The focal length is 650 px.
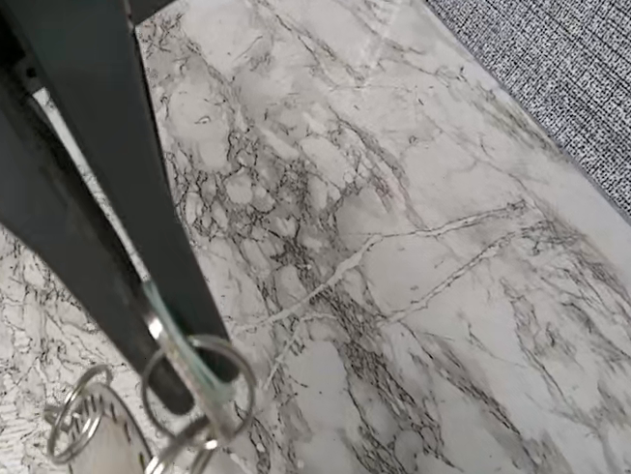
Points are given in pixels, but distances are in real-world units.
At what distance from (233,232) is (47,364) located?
16.8 cm

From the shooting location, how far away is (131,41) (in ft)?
0.313

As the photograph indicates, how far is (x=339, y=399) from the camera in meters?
0.433

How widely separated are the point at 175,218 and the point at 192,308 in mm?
14

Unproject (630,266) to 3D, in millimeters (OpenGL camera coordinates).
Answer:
(243, -16, -607)

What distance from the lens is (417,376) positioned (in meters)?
0.463

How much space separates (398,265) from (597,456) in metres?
0.159

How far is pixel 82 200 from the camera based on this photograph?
98 mm

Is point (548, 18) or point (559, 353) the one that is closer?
point (559, 353)

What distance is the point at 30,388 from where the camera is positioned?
363 mm

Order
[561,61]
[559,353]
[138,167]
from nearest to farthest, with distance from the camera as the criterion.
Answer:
[138,167], [559,353], [561,61]

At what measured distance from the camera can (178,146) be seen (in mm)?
530

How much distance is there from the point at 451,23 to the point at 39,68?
786 millimetres

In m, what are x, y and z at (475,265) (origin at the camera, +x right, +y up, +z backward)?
(0.115, -0.017, -0.549)

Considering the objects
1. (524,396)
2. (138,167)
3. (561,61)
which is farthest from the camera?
(561,61)

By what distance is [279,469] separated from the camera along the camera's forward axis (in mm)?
390

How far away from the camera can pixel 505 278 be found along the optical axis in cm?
55.1

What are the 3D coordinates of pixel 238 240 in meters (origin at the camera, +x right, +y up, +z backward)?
(-0.061, -0.001, -0.488)

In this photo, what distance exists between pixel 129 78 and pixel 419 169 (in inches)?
20.60

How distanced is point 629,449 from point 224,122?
35.5cm

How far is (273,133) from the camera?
58.0cm

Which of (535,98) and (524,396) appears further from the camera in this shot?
(535,98)

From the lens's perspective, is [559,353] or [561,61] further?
[561,61]
